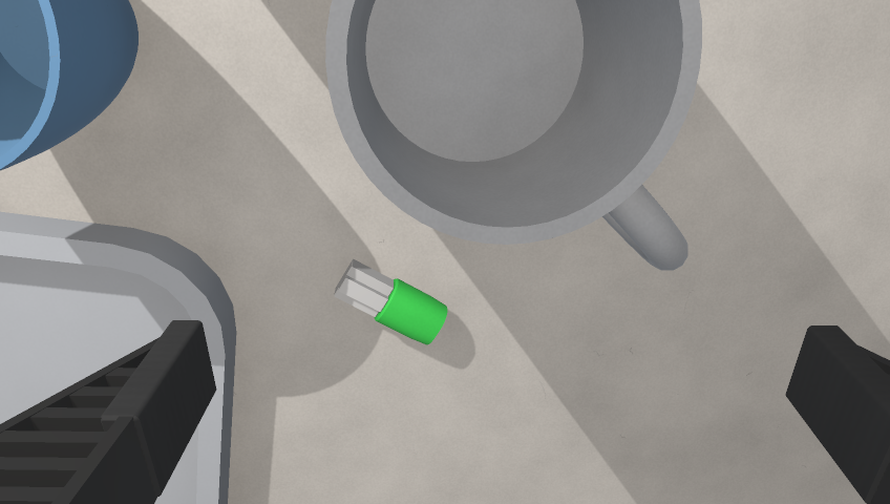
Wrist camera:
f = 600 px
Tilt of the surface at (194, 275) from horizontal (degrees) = 89 degrees
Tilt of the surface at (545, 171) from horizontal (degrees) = 89 degrees
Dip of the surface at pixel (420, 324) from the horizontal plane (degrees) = 2 degrees
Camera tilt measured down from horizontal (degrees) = 69 degrees
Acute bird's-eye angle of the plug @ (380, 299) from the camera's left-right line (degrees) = 32 degrees
